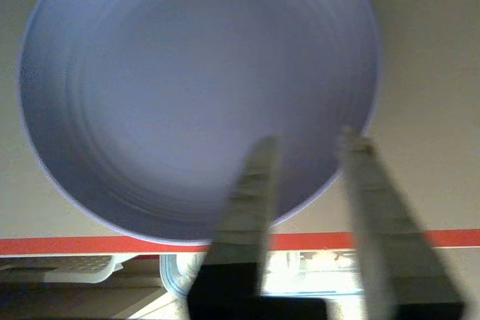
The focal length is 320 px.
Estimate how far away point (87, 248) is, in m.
0.184
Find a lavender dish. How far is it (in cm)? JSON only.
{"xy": [190, 104], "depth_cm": 19.7}
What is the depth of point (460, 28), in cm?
20.3
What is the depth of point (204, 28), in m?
0.207
